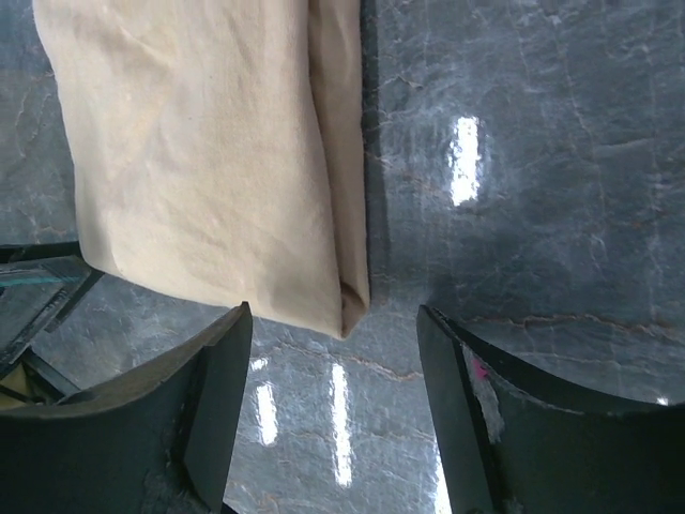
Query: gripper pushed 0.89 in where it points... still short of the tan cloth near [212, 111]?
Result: Yes.
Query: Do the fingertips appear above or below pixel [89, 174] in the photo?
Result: Below.
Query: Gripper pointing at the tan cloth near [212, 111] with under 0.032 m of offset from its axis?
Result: No.
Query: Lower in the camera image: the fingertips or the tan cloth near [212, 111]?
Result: The fingertips.
